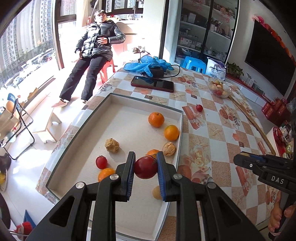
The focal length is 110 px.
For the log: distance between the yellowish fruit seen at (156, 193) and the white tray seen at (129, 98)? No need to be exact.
24 centimetres
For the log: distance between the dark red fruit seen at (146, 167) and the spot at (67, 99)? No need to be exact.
142 centimetres
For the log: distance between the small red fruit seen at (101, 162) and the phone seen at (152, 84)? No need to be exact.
32 centimetres
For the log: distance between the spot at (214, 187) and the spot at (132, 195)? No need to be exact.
15 centimetres
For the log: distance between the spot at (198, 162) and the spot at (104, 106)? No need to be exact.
27 centimetres
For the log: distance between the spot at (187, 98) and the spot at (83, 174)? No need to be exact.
38 centimetres
